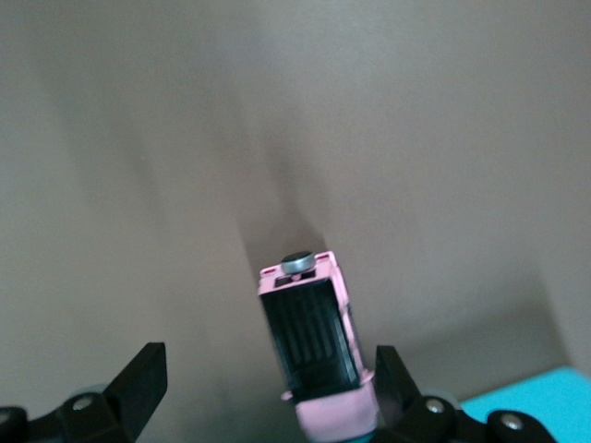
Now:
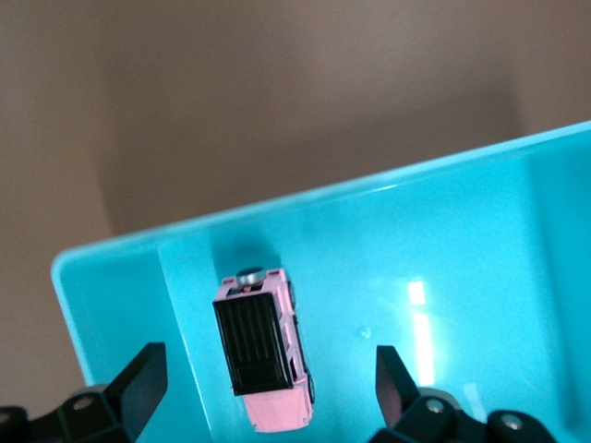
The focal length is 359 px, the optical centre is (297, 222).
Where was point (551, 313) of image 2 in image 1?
out of view
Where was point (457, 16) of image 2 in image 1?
[482, 244]
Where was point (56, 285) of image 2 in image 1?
out of view
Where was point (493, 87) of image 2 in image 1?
[530, 310]
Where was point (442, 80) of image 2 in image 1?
[475, 310]
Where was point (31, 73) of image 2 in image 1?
[29, 351]
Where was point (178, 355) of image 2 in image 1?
out of view
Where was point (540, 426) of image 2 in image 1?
on the gripper
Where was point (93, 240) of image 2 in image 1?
out of view
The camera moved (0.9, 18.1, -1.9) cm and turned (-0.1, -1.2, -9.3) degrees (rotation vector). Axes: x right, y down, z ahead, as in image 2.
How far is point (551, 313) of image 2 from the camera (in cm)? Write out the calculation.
Same point in image 1: out of view, so can't triangulate
Depth by eye ≈ 26.7 cm
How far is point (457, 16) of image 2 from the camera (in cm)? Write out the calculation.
Same point in image 1: (482, 244)
Lens distortion: small
Without the rotation = (482, 244) rotated by (0.1, 1.2, 9.3) degrees = (486, 274)
Shift in y = 274 - 16 = 258 px
Pixels from centre = 274 - 222 = 52 px
Depth = (focal length · move down - pixels from centre · move ahead) / shift = (359 · 18.1 - 52 · (-1.9)) / 258 = (6497.9 - (-98.8)) / 258 = 6596.7 / 258 = 25.6 cm
